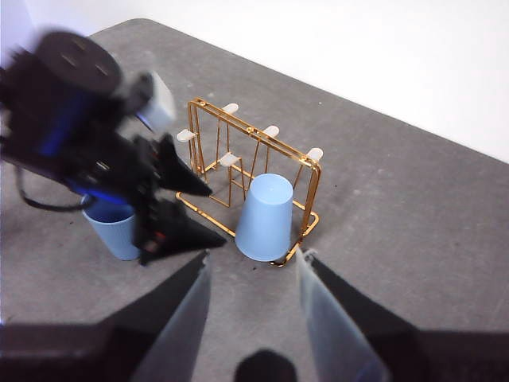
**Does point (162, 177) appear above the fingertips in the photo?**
yes

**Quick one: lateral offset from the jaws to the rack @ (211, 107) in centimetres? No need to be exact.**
left: 7 centimetres

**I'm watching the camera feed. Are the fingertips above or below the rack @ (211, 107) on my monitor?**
below

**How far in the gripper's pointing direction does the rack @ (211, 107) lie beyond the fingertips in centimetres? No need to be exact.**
roughly 42 centimetres

